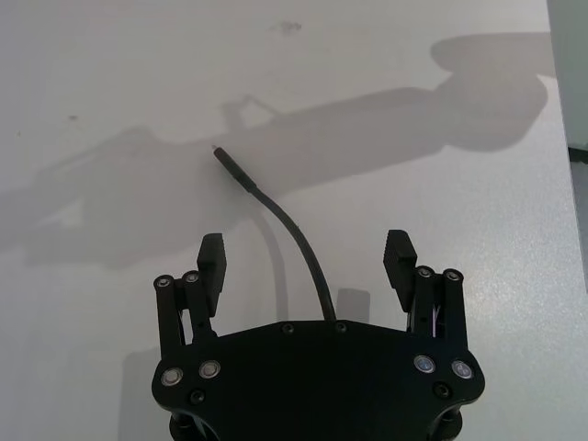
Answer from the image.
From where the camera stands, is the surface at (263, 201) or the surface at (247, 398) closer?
surface at (247, 398)
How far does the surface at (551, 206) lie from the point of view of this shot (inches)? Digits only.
8.2
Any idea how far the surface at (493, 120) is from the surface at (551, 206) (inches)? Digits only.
2.8
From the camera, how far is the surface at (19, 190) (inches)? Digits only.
9.1
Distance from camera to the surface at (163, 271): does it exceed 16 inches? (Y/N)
N
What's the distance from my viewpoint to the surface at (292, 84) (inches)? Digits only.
10.7
